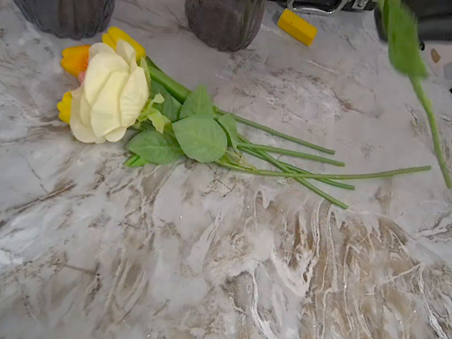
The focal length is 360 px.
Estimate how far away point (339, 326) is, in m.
0.36
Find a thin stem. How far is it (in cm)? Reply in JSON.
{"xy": [262, 147], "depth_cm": 42.2}
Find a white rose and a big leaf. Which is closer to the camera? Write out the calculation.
White rose: at (111, 95), depth ≈ 28.5 cm
Big leaf: at (197, 131), depth ≈ 33.6 cm
Comparison: 28.5 < 33.6
Closer to the camera: white rose
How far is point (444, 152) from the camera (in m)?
0.57
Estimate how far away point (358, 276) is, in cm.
39.8
